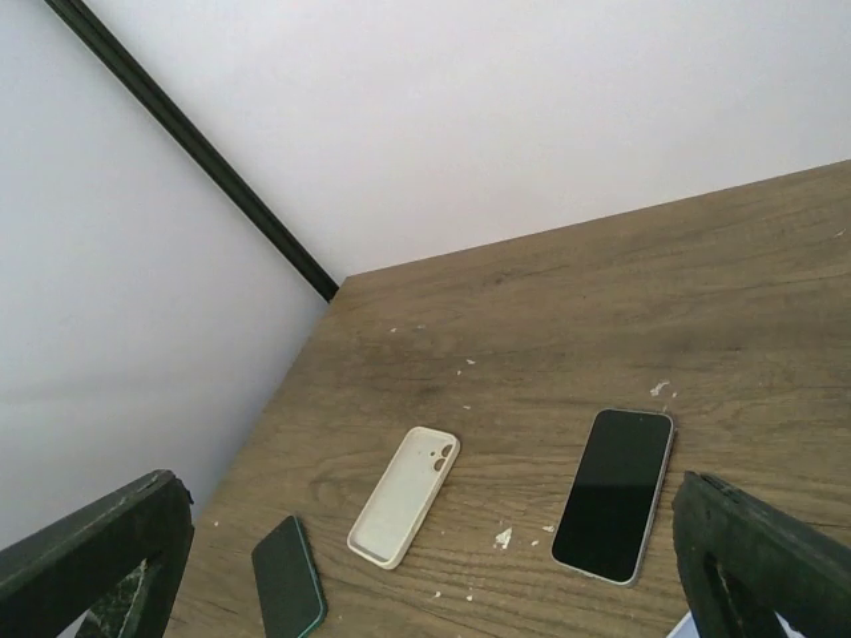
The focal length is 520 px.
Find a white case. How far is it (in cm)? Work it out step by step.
Location: (394, 512)
Opposite edges: (368, 558), (439, 431)
Apparent size = √((439 - 368)² + (558 - 431)²) = 145 px
Actual size ≈ 15.2 cm
Depth = focal length · actual size / apparent size = 520 · 15.2 / 145 = 54.5 cm
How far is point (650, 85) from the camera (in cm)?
55.2
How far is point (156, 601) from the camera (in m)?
0.084
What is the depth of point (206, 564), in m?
0.664
